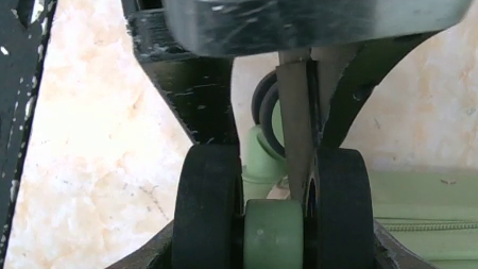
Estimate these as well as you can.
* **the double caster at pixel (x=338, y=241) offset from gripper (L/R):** right by 1.5 cm
